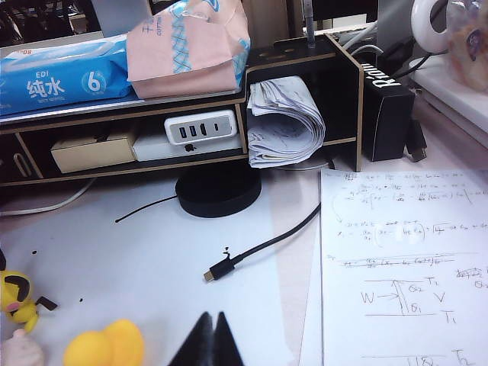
Left of the end effector or right of it, where's the doll at <19, 351>? Left
Left of the end effector or right of it, where's the duck at <107, 345>? Left
Left of the end effector or right of it, where's the written sheet at <404, 260>? Right
Left of the end effector or right of it, where's the yellow figurine at <19, 296>? Left
How much farther forward along the tool axis is the duck at <107, 345> than the fingertips? Approx. 6.8 cm
How much more must the gripper move forward for its fingers to be level with the written sheet at <404, 260>? Approx. 14.8 cm
Given the gripper's current pointing direction, how far ahead of the fingertips is the yellow figurine at <19, 296>? Approx. 10.9 cm
